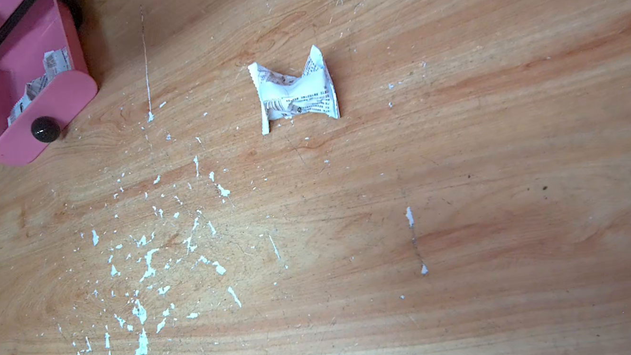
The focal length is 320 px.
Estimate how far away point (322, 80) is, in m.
0.24
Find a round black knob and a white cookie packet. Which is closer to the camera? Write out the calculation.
Round black knob: at (46, 129), depth ≈ 40.7 cm
White cookie packet: at (292, 96), depth ≈ 24.5 cm
Compare the depths: 24.5 < 40.7
Closer: white cookie packet
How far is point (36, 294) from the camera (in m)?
0.37
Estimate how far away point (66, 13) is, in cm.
45.5
